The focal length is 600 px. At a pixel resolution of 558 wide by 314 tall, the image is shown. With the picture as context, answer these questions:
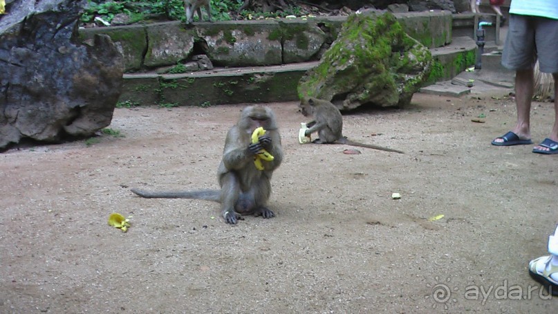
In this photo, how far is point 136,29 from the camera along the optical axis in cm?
997

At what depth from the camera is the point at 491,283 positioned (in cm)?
332

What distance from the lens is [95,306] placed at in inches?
122

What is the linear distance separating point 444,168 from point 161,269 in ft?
10.4

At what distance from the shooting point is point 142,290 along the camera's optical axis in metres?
3.27

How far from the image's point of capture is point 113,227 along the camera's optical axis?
4.20 meters

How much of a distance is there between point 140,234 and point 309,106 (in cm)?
435

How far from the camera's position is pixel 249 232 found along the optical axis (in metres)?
4.12

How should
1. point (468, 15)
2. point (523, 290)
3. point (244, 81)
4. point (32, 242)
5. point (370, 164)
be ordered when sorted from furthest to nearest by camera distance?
point (468, 15) > point (244, 81) > point (370, 164) > point (32, 242) > point (523, 290)

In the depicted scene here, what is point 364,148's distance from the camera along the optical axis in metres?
6.76

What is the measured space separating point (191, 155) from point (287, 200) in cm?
192

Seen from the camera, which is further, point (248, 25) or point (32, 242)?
point (248, 25)

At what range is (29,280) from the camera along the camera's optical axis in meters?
3.39

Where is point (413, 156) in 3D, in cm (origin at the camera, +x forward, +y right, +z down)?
(620, 138, 0)

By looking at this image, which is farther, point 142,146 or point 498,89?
point 498,89

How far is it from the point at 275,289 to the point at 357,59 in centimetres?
573

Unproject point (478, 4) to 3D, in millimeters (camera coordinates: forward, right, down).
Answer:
(14656, 4851, -3714)

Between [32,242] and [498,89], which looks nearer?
[32,242]

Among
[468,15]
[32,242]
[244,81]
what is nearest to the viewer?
[32,242]

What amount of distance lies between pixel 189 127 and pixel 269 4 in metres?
6.14

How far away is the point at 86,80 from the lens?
692 cm

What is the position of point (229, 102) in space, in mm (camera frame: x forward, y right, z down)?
(9922, -810, -906)

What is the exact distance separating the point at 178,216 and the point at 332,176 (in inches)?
66.1
